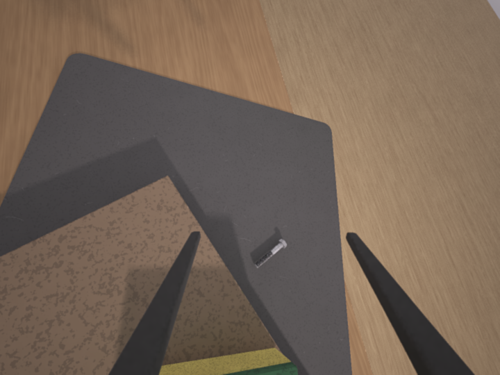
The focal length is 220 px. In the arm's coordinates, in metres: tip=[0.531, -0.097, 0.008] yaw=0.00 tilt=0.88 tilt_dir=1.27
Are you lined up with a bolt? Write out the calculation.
Bolt: at (271, 253)
Where the gripper would land if it went straight down: (226, 246)
Gap right in the image ≈ 0.041 m
Gap up in the image ≈ -0.005 m
Image right, in the arm's axes = (cos(yaw), sin(yaw)) = (cos(0.00), sin(0.00)) = (1.000, 0.000)
Image up, in the arm's axes = (-sin(yaw), cos(yaw)) = (0.000, 1.000)
Move = gap right × image right + gap up × image up = 0.041 × (1.000, 0.000) + (-0.005) × (0.000, 1.000) = (0.041, -0.005) m
New position = tip + move = (0.531, -0.097) + (0.041, -0.005) = (0.572, -0.102) m
Length of the move = √(0.041² + (-0.005)²) = 0.041 m
Lined up (within 0.02 m)? 0.041 ≥ 0.02, so no
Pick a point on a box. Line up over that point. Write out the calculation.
Box: at (110, 287)
Where the gripper would land if it went straight down: (226, 246)
Gap right in the image ≈ -0.082 m
Gap up in the image ≈ -0.030 m
Image right, in the arm's axes = (cos(yaw), sin(yaw)) = (cos(0.00), sin(0.00)) = (1.000, 0.000)
Image up, in the arm's axes = (-sin(yaw), cos(yaw)) = (0.000, 1.000)
Move = gap right × image right + gap up × image up = -0.082 × (1.000, 0.000) + (-0.030) × (0.000, 1.000) = (-0.082, -0.030) m
New position = tip + move = (0.531, -0.097) + (-0.082, -0.030) = (0.449, -0.127) m
Length of the move = √((-0.082)² + (-0.030)²) = 0.087 m
Lined up before moving (within 0.02 m)? 0.087 ≥ 0.02, so no
